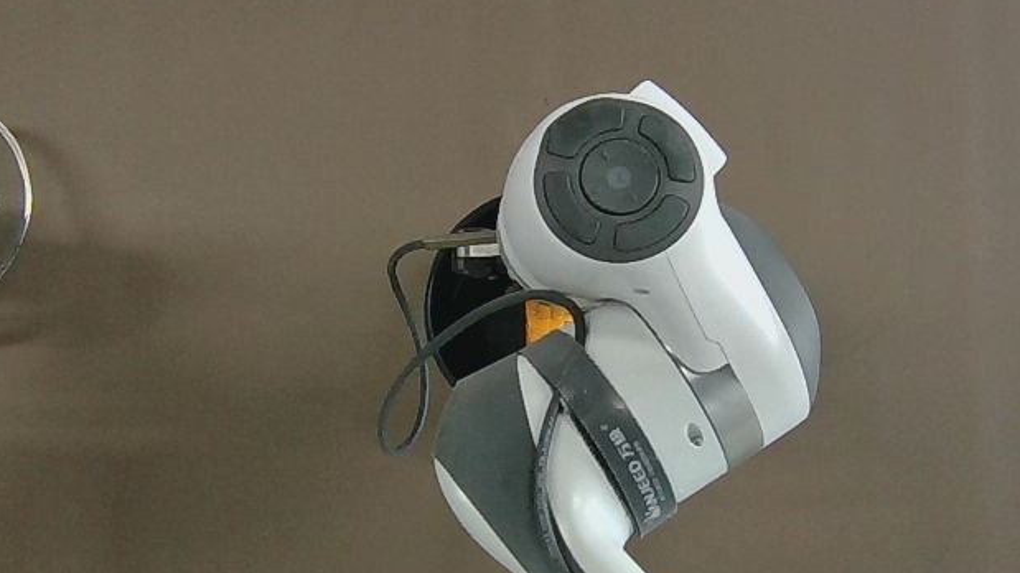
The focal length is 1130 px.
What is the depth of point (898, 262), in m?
0.891
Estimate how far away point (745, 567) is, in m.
0.855
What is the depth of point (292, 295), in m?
0.883
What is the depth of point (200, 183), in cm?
89.4
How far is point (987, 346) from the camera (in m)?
0.884
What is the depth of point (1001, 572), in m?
0.856
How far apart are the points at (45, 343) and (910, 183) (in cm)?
68.5
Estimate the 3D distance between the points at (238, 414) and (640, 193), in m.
0.506
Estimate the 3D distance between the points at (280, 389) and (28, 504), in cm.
20.5
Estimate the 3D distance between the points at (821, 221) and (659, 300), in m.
0.458
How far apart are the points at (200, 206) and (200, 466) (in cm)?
20.3
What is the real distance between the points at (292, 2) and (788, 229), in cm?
44.0
